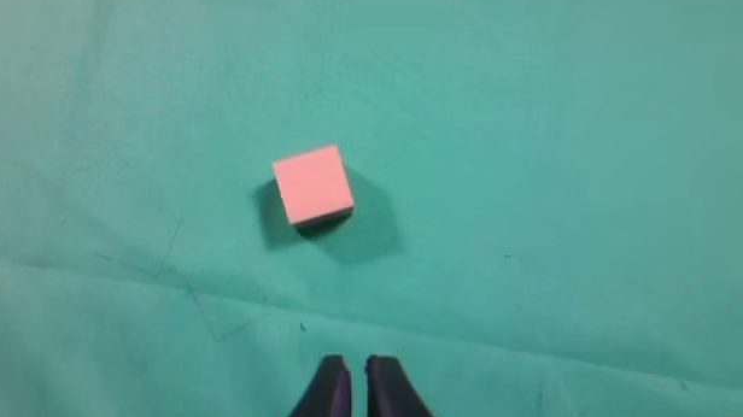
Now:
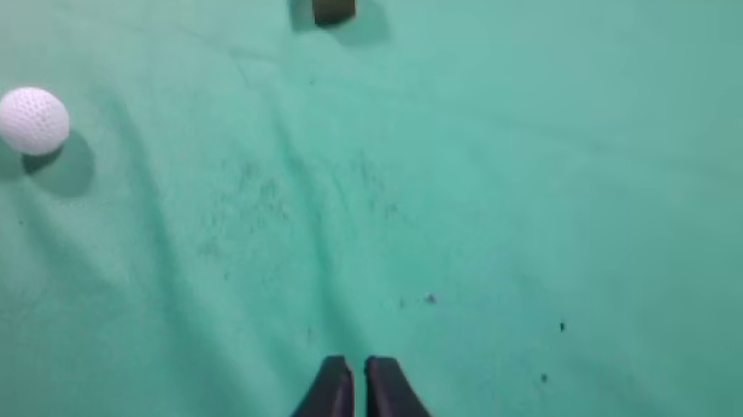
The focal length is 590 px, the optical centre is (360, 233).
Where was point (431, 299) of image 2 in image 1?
out of view
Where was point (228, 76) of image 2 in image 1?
[188, 325]
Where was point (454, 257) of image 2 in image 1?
out of view
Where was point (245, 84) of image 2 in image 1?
[213, 336]
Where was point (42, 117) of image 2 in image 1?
out of view
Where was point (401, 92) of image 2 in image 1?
[423, 328]
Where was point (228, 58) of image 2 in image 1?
[184, 297]
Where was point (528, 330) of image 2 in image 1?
out of view
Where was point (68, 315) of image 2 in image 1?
out of view
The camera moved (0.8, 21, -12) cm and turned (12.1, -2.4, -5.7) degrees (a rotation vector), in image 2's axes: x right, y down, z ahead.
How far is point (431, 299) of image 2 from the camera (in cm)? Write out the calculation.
In image 1: out of view, so can't triangulate
Estimated depth ≈ 35.4 cm
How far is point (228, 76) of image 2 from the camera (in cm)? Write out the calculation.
In image 1: (188, 325)
Lens distortion: small
Corrected for the turn = (188, 325) rotated by (-12.1, 2.4, 5.7) degrees = (191, 439)
Shift in y = 439 - 76 = 363 px
Pixels from centre = 439 - 233 = 206 px
Depth = (focal length × move down - pixels from centre × move ahead) / shift = (590 × 21 - 206 × (-12)) / 363 = (12390 - (-2472)) / 363 = 14862 / 363 = 40.9 cm
